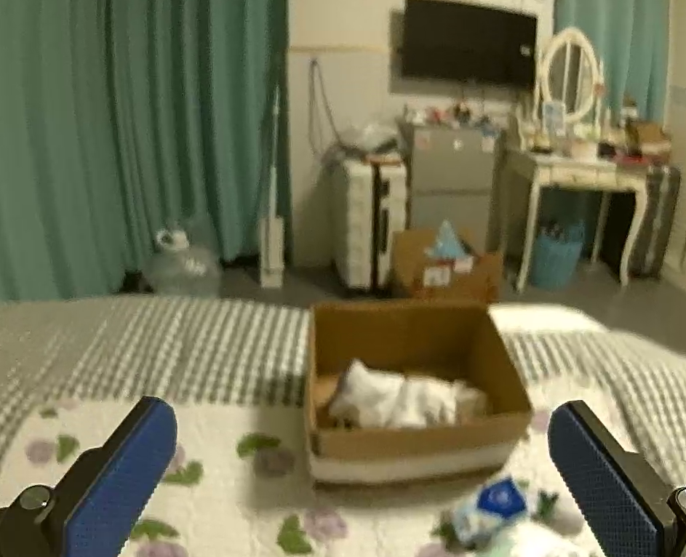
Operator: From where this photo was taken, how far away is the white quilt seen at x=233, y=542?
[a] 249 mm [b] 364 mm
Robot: [b] 364 mm
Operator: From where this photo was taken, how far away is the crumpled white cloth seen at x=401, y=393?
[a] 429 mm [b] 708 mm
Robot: [a] 429 mm
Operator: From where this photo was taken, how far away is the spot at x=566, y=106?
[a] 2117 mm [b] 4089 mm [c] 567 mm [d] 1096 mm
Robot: [a] 2117 mm
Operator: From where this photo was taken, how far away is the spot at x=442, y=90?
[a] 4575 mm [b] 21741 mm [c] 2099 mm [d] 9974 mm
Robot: [c] 2099 mm
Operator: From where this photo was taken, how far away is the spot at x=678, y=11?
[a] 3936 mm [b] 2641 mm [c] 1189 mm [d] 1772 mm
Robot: [d] 1772 mm
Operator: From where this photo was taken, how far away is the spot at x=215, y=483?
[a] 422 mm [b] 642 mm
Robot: [a] 422 mm
